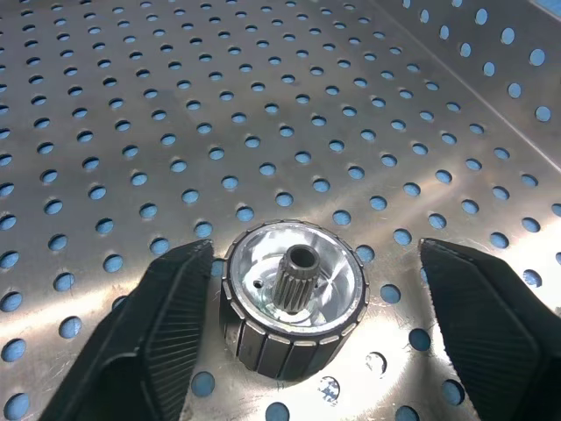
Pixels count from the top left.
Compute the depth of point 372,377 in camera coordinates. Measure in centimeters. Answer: 9.8 cm
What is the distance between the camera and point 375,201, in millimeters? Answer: 134 mm
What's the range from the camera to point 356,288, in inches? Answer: 3.5 in
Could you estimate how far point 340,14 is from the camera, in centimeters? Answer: 20.8 cm
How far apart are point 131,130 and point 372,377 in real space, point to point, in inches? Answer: 5.2 in
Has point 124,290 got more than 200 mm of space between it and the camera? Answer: No
